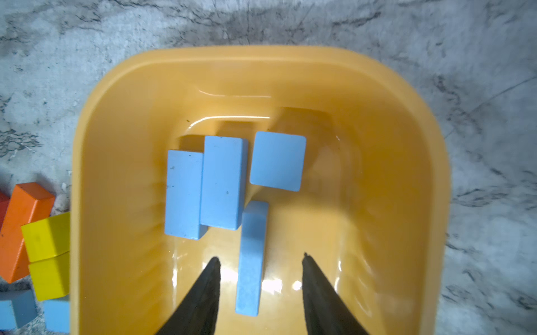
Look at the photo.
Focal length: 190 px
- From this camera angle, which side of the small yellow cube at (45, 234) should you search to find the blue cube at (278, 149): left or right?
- right
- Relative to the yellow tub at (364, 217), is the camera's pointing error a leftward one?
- yes
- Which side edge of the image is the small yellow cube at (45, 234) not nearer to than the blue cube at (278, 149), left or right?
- right
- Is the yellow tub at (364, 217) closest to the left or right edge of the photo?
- right
